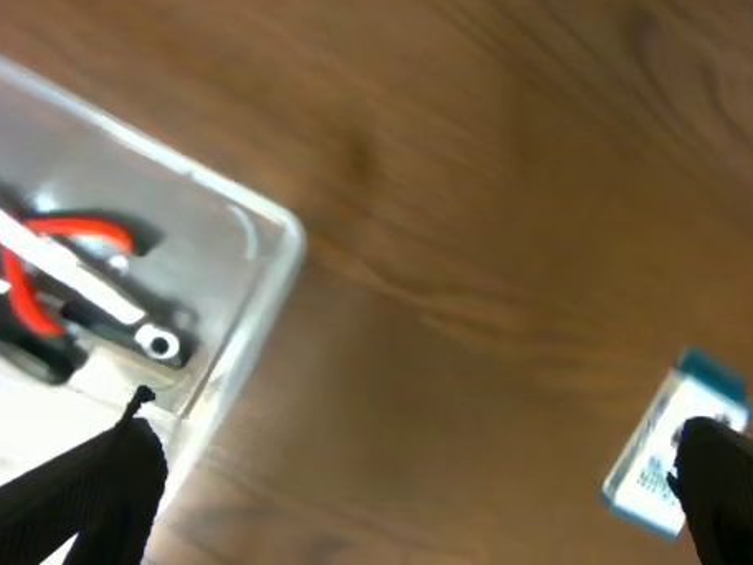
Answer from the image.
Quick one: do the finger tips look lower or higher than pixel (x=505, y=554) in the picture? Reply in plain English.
The finger tips are higher in the picture.
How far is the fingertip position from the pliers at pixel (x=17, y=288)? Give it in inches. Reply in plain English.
Measured from the fingertips, the pliers at pixel (x=17, y=288) is 13.1 inches away.
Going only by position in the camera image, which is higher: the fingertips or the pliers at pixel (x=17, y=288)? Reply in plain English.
The pliers at pixel (x=17, y=288) is higher in the camera image.
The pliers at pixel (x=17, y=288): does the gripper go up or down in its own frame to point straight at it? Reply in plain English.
To aim directly at the pliers at pixel (x=17, y=288), the end effector must shift, in its own frame, down.
